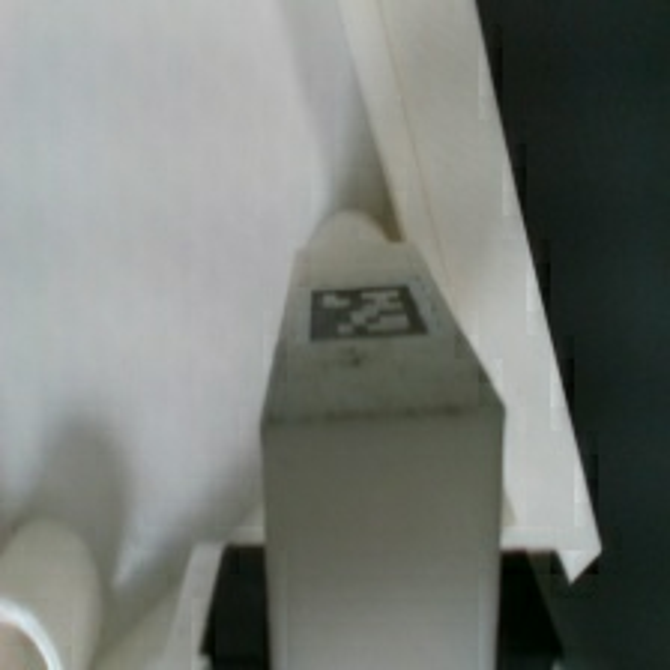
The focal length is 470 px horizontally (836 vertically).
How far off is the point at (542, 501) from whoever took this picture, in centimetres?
13.4 centimeters

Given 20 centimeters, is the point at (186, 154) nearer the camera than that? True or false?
true

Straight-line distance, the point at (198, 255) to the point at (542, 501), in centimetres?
10.9 centimeters

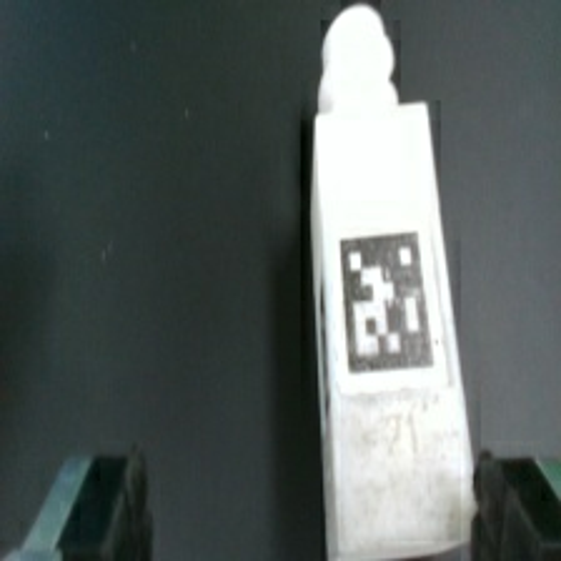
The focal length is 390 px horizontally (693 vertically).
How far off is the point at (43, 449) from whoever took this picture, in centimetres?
11.9 centimeters

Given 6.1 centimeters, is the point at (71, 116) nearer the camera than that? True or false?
false

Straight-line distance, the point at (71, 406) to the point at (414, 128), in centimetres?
11.0 centimeters

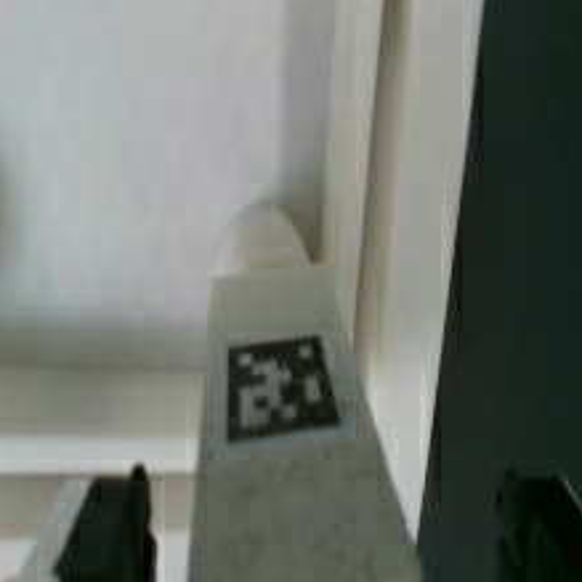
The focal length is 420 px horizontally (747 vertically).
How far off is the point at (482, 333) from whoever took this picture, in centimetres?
16.3 centimeters

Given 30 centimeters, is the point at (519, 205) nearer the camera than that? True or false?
true

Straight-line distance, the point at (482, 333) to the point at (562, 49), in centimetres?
6.3 centimeters

